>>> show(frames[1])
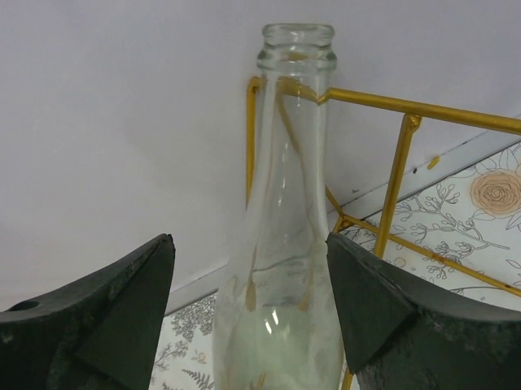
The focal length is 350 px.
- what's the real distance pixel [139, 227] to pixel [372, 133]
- ~0.187 m
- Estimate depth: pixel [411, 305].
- ~0.075 m
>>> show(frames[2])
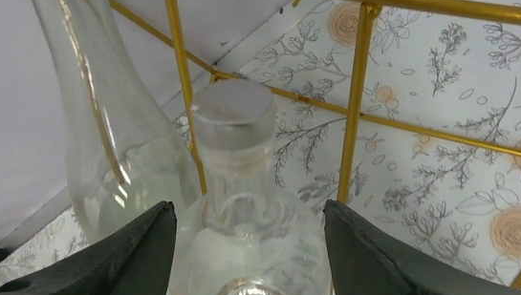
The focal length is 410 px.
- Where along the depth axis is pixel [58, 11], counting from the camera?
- ~0.179 m
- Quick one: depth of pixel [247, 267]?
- ~0.195 m
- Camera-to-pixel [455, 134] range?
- ~0.310 m
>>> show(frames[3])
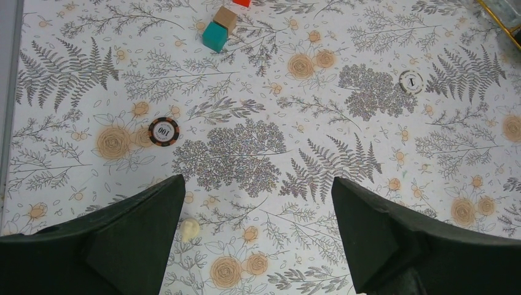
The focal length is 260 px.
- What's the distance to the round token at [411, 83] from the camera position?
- ~0.410 m
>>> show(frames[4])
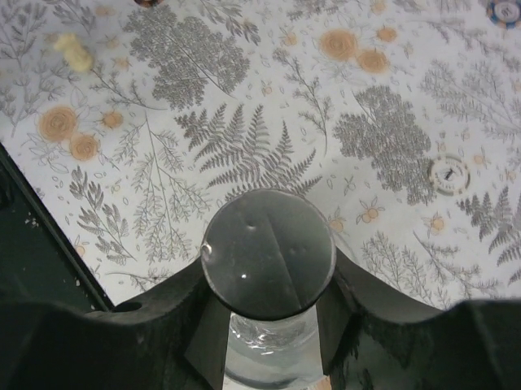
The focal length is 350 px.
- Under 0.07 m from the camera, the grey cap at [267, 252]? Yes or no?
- No
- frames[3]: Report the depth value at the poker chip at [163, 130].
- ~0.350 m
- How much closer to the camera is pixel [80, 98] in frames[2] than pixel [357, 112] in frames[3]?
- 0.187 m
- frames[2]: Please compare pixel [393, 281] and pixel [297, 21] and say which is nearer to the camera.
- Pixel [393, 281]
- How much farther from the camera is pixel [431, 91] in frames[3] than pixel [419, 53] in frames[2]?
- 0.093 m
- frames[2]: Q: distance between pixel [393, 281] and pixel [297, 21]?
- ~0.318 m
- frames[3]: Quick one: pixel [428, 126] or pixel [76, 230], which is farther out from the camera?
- Pixel [428, 126]
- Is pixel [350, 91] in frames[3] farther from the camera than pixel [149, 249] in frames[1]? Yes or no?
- Yes
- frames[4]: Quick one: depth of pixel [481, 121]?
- ~0.343 m
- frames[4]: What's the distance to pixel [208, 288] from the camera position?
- ~0.094 m
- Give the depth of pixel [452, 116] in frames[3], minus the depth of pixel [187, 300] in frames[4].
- 0.332 m
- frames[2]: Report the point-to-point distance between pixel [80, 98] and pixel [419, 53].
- ~0.248 m
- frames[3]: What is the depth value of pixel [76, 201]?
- ~0.323 m
